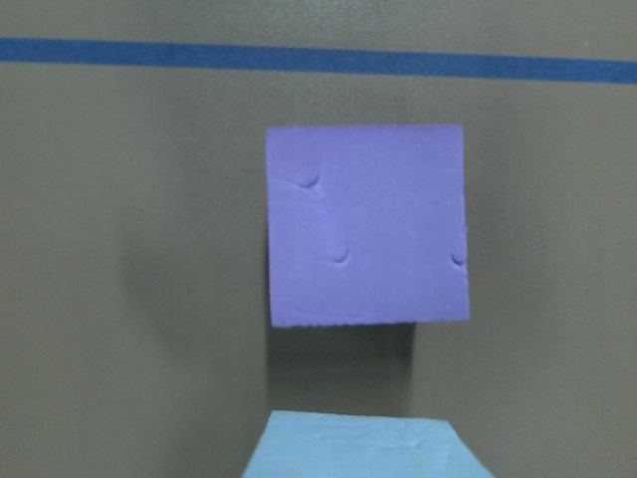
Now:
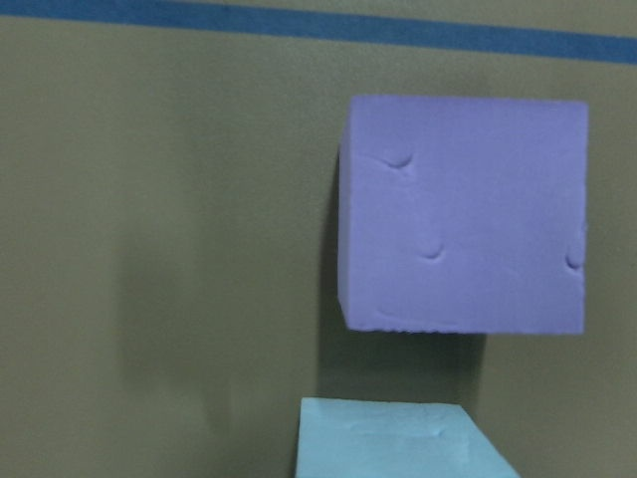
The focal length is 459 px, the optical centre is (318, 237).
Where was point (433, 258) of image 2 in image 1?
[340, 262]
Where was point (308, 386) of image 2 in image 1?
[259, 382]
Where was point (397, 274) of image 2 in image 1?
[311, 276]
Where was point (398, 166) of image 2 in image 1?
[308, 186]
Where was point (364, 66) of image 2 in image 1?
[296, 92]
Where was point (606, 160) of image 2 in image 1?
[513, 166]
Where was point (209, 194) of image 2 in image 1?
[162, 212]
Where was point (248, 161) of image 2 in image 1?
[196, 181]
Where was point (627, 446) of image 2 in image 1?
[545, 417]
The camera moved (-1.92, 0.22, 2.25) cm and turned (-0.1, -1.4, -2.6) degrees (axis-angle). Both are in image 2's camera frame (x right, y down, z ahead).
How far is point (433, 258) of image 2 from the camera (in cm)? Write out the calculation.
Match in image 1: (340, 262)
Lens distortion: small
With the camera's turn undone = (340, 262) rotated by (0.1, 1.4, 2.6) degrees = (350, 262)
Disparity in x = 350 − 433 = -83 px
Pixels from centre = 350 − 318 = 32 px
Depth = (focal length × move right − pixels from centre × move ahead) ÷ disparity = (459 × (-1.92) − 32 × 2.25) ÷ (-83) = (-881.28 − 72) ÷ (-83) = -953.28 ÷ (-83) = 11.5 cm
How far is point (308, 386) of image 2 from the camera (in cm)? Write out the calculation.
Match in image 1: (259, 382)
Lens distortion: small
With the camera's turn undone = (259, 382) rotated by (0.1, 1.4, 2.6) degrees = (264, 378)
Disparity in x = 264 − 308 = -44 px
Pixels from centre = 264 − 318 = -54 px
Depth = (focal length × move right − pixels from centre × move ahead) ÷ disparity = (459 × (-1.92) − (-54) × 2.25) ÷ (-44) = (-881.28 − (-121.5)) ÷ (-44) = -759.78 ÷ (-44) = 17.3 cm
